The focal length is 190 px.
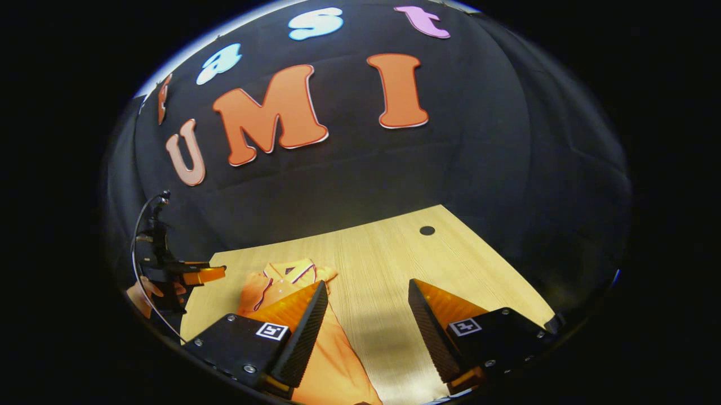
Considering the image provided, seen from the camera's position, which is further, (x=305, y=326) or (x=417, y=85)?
(x=417, y=85)

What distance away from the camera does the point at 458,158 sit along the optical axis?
58.4 centimetres

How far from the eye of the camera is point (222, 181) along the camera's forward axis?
1.701ft

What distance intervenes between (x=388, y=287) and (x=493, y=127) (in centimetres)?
73.0

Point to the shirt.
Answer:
(332, 365)

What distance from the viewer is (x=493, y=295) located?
283 mm

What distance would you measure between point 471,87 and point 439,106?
7.48 inches

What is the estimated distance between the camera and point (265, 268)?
51.7 centimetres

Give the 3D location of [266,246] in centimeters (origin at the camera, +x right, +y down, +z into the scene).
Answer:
(-39.9, 18.9, 67.0)

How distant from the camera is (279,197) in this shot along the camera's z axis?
23.34 inches

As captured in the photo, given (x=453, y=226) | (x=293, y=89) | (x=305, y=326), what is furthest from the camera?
(x=453, y=226)

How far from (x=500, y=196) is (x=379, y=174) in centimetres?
53.5

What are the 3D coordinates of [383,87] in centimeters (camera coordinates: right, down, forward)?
(6.6, -40.7, 43.0)

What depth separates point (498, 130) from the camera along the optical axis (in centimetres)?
50.6

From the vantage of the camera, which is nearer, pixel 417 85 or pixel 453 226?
pixel 417 85

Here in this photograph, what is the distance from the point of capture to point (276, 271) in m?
0.504

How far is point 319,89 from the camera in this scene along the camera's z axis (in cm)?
41.3

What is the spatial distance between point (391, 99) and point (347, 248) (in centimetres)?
55.9
